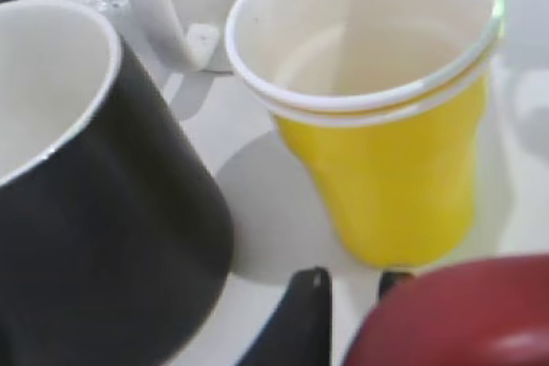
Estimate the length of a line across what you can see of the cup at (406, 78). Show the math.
Actual size ≈ 6.2 cm
Edge pixels: (293, 151), (501, 19)
Apparent size = √((501 − 293)² + (151 − 19)²) = 246 px
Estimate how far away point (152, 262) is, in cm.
19.6
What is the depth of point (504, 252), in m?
0.220
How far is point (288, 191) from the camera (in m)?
0.255
